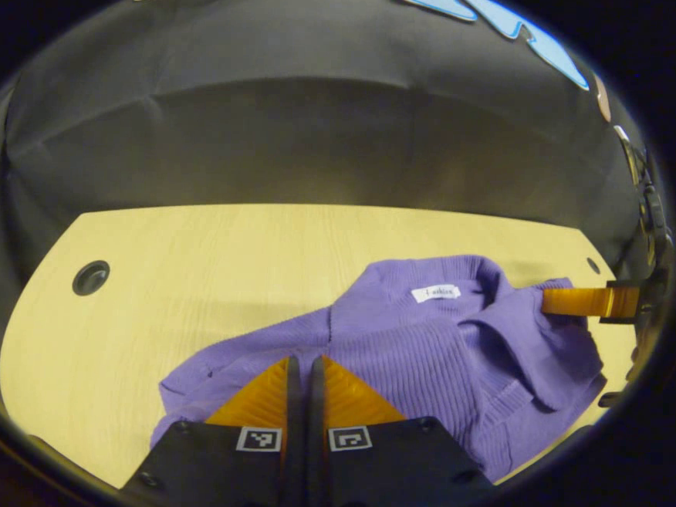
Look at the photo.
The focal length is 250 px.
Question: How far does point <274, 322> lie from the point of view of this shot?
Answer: 19.6 cm

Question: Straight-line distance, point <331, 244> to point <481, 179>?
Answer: 27.3 cm

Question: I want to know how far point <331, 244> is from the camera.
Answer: 28.4 cm

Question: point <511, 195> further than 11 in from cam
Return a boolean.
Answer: True

